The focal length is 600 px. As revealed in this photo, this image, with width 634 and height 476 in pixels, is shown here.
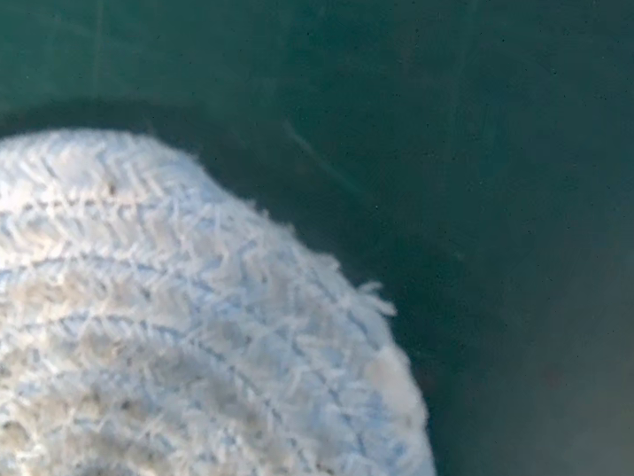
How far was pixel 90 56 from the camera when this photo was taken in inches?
3.08

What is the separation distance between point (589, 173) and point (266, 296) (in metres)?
0.044

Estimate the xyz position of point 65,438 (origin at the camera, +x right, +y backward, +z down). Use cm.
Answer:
(-3.9, -8.6, 2.8)

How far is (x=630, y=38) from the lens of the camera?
79 millimetres

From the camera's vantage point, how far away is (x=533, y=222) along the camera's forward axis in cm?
8.5

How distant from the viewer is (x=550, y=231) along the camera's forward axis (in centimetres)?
8.5

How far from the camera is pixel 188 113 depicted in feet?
0.264

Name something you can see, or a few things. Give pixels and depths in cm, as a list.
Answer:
- grey-white coaster (110, 383): 8.3 cm

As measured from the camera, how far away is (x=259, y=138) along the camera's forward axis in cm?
8.2

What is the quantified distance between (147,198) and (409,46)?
3.9 cm

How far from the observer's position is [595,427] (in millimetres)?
93

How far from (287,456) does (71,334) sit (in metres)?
0.035

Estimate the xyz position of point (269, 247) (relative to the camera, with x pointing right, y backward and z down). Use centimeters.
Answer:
(-0.7, -8.1, 0.1)

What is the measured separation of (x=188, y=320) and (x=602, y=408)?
6.0 centimetres

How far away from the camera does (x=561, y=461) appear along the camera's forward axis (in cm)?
9.5
